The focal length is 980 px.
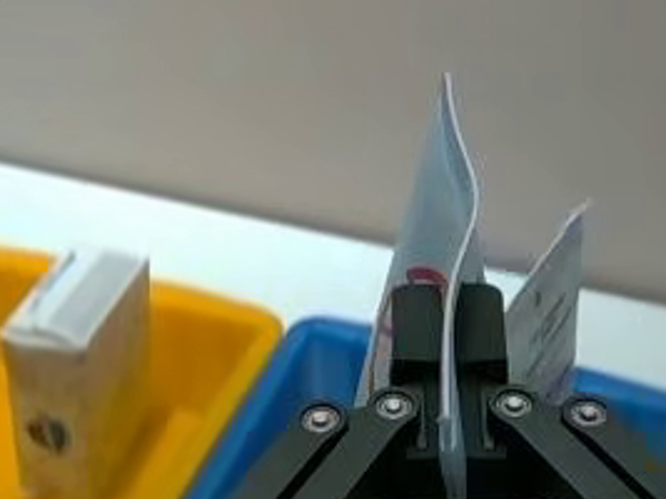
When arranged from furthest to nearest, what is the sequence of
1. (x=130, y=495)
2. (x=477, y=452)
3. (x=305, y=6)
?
1. (x=305, y=6)
2. (x=130, y=495)
3. (x=477, y=452)

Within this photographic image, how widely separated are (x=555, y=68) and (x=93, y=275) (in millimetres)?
250

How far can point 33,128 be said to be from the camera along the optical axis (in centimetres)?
63.3

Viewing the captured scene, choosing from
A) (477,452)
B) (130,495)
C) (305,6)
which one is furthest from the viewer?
(305,6)

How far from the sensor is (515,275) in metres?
0.572

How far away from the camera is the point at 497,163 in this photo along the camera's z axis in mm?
533

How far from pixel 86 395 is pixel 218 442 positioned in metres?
0.051

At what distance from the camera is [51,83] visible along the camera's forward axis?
1.988ft

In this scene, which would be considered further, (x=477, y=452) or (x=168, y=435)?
(x=168, y=435)

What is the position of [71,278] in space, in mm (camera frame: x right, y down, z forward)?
(-98, 10, 380)

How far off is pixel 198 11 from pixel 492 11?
165 mm

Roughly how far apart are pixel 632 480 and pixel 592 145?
1.288 ft

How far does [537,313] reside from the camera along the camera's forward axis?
0.282m

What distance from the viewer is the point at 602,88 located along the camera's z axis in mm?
485

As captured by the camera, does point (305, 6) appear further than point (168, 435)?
Yes

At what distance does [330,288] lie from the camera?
1.819ft

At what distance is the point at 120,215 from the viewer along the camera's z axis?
0.613 m

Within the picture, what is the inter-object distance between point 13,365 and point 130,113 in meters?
0.274

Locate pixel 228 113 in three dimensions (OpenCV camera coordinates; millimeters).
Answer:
(-60, -80, 576)

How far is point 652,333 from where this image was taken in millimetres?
523

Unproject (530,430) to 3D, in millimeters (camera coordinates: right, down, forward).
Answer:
(29, 27, 146)

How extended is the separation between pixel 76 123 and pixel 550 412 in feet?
1.699
